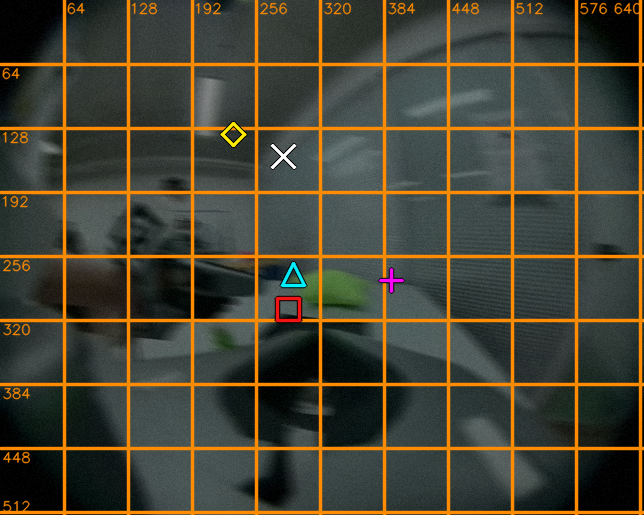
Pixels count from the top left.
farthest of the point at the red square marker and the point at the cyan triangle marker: The point at the cyan triangle marker.
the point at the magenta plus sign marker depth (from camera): 0.98m.
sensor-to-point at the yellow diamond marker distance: 2.24m.
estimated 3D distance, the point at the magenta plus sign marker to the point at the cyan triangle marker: 1.36m.
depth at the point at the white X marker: 2.04m.
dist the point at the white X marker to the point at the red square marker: 2.28m.
